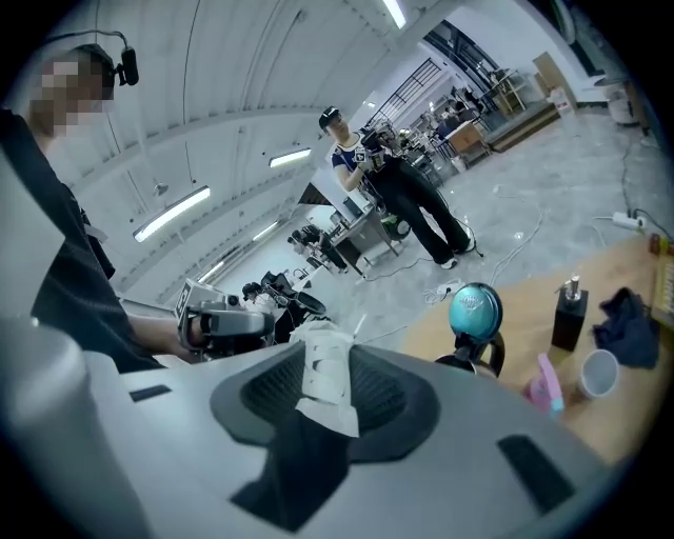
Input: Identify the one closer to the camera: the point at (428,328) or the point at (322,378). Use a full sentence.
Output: Comparing how far the point at (428,328) and the point at (322,378) are from the camera, the nearer is the point at (322,378).
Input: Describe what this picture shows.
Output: A fisheye view of a large workshop with a white arched ceiling, where a person in a cap stands holding some equipment, another person stands at the left, and a wooden table with various small items is at the right.
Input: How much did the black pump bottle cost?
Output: The photo can't show what the bottle cost.
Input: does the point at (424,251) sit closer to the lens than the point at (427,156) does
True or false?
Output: True.
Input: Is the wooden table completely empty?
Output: No, it has things on it.
